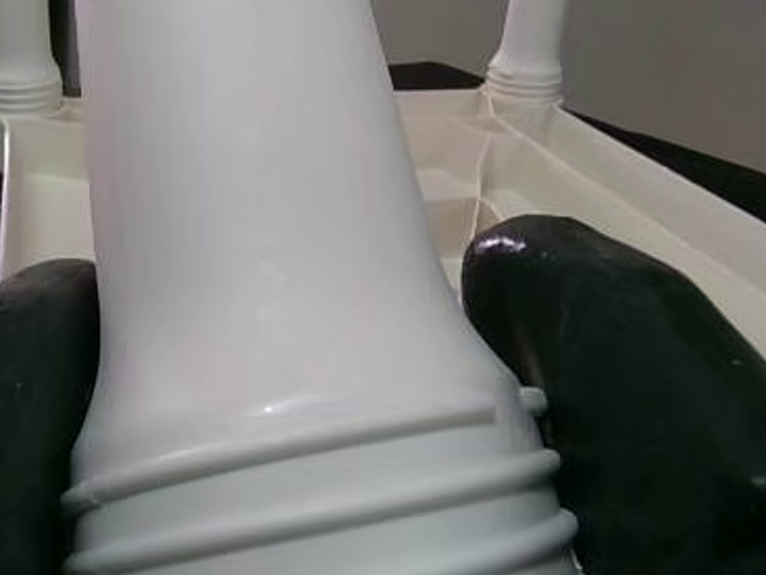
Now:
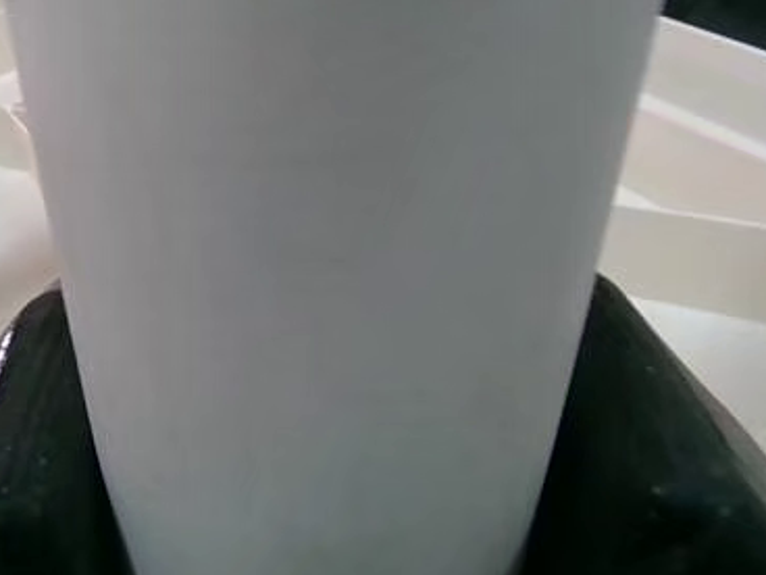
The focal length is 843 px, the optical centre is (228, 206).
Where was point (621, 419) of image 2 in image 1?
on the gripper
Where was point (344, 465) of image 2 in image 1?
out of view
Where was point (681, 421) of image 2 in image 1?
on the gripper
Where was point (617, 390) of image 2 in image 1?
on the gripper
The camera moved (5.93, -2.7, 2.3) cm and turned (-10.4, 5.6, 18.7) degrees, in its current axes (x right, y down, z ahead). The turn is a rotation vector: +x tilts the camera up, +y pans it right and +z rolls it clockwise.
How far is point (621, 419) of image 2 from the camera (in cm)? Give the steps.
In image 1: it moves with the camera, so can't triangulate
Depth by eye: about 6.0 cm
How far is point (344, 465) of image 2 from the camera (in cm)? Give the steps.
In image 1: out of view, so can't triangulate
Depth by eye: about 5.5 cm
